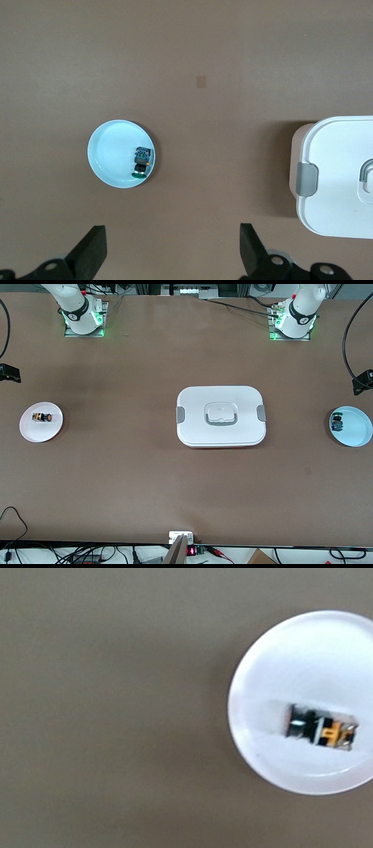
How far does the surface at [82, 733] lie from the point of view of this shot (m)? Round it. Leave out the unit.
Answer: 0.52
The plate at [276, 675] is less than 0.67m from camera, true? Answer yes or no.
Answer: Yes.
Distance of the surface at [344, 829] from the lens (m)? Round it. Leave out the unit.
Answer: 0.52
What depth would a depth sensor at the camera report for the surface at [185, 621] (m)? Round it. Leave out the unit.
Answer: 0.49
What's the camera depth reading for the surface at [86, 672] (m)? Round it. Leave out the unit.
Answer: 0.51
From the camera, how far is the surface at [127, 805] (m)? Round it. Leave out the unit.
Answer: 0.54
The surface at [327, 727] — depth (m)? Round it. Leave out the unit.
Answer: 0.46
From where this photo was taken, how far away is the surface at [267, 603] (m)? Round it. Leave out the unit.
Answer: 0.48
